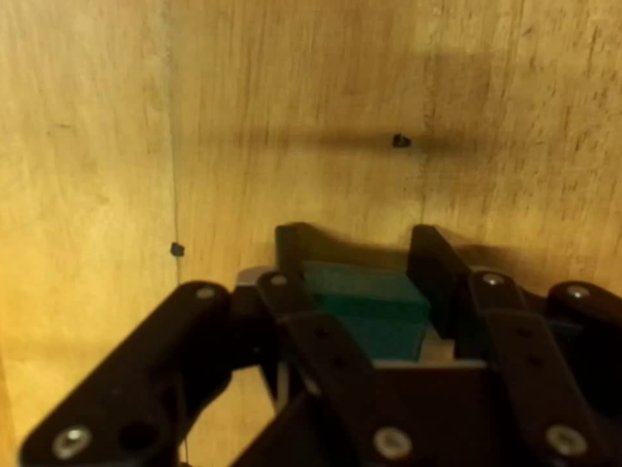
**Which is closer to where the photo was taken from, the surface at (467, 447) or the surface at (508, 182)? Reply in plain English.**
The surface at (467, 447) is closest.

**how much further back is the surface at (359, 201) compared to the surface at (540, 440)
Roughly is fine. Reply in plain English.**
The surface at (359, 201) sits 10 centimeters further back.

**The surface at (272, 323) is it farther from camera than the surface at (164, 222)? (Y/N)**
N.

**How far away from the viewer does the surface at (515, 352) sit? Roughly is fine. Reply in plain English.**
About 10 centimeters from the camera.

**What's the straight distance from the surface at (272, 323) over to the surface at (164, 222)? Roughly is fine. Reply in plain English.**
I get 8 centimeters.

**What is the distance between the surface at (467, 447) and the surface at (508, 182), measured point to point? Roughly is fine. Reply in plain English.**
My estimate is 11 centimeters.

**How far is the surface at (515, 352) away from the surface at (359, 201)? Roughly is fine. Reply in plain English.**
~8 centimeters

